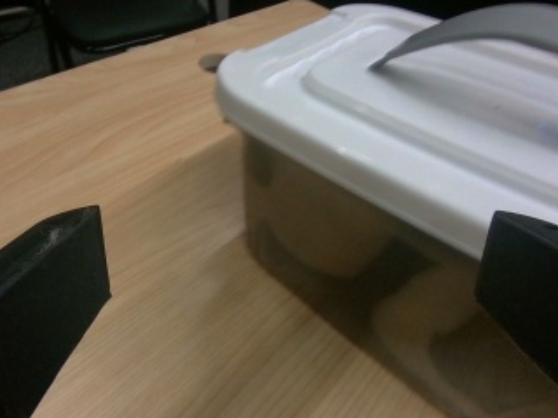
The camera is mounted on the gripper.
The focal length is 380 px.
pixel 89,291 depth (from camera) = 8.0 cm
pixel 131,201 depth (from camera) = 29.2 cm
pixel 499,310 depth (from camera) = 8.1 cm
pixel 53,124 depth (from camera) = 33.8 cm
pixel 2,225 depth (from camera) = 26.0 cm
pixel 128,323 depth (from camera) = 22.9 cm
